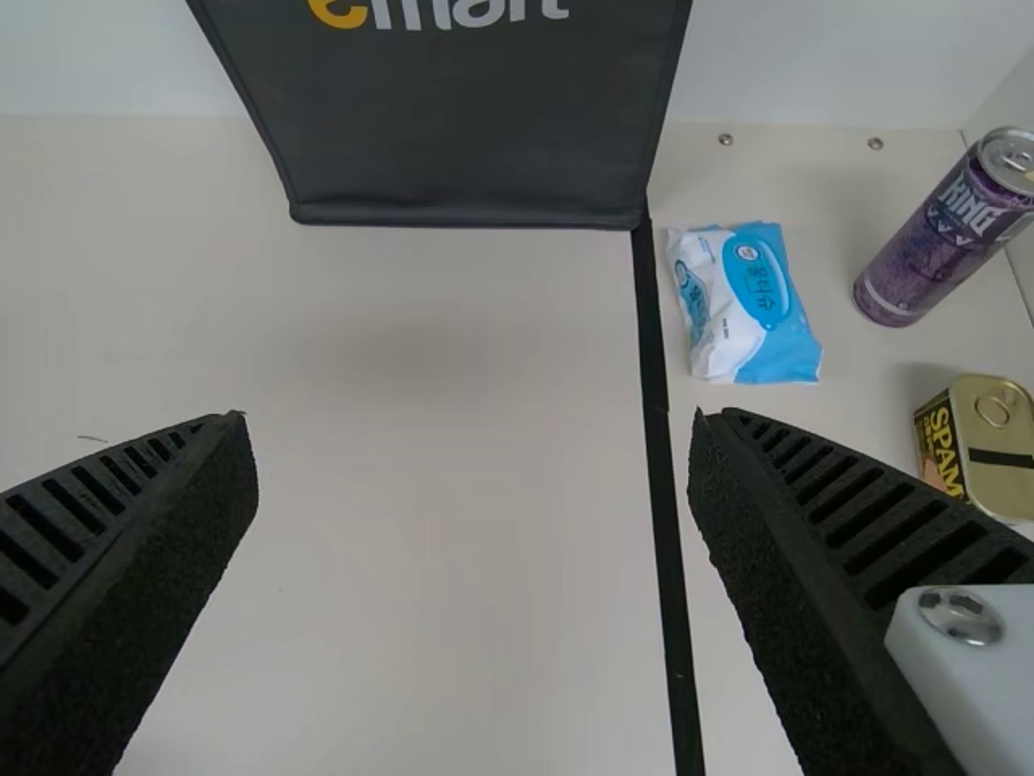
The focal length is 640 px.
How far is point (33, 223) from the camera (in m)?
0.53
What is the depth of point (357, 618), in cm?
40.6
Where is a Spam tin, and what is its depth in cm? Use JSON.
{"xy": [981, 445], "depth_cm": 41.4}
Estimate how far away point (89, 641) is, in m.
0.07
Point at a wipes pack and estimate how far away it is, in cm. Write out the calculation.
Location: (747, 306)
Opposite edges: (726, 226), (761, 384)
Size in the image = √((761 − 726)² + (384 − 226)²) = 162 px
Actual size ≈ 12.1 cm
Distance = focal length × actual size ÷ size in the image = 640 × 12.1 ÷ 162 = 47.8 cm
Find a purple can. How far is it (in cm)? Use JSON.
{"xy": [954, 227], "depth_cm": 40.5}
